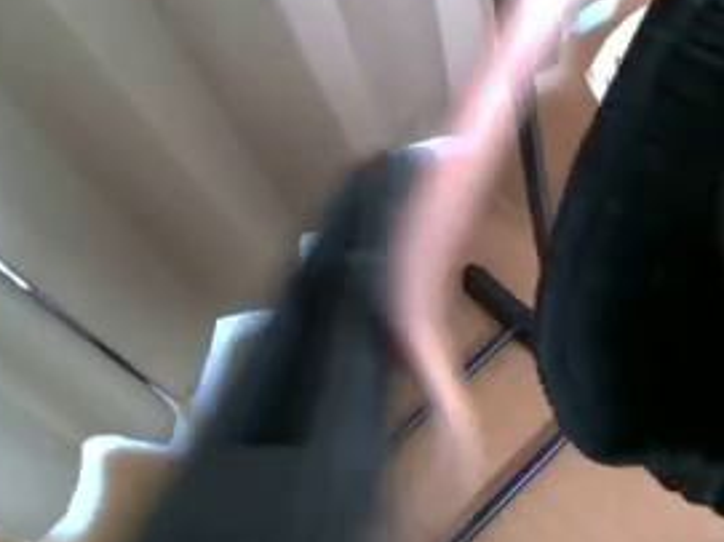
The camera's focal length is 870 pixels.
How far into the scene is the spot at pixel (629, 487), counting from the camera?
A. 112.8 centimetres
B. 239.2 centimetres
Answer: A
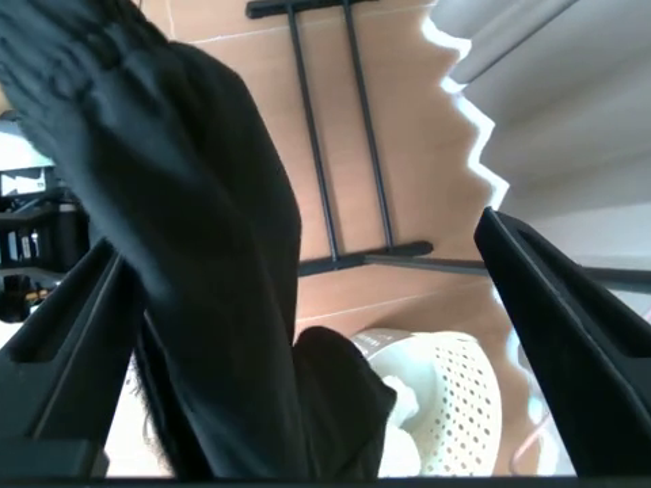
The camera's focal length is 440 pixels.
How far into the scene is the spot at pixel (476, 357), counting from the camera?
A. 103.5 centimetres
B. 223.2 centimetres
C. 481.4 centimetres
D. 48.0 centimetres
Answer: A
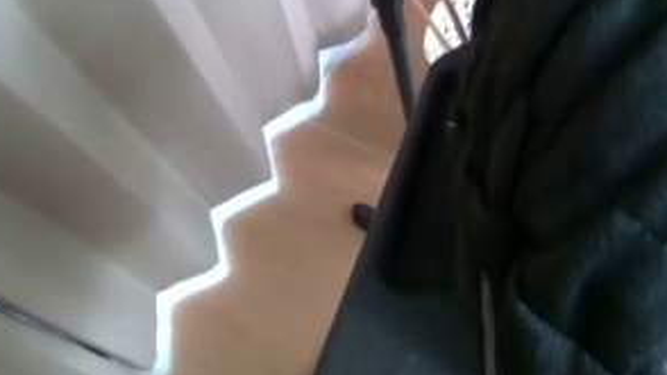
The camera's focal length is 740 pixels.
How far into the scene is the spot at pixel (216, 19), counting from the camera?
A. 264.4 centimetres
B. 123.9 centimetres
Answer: B
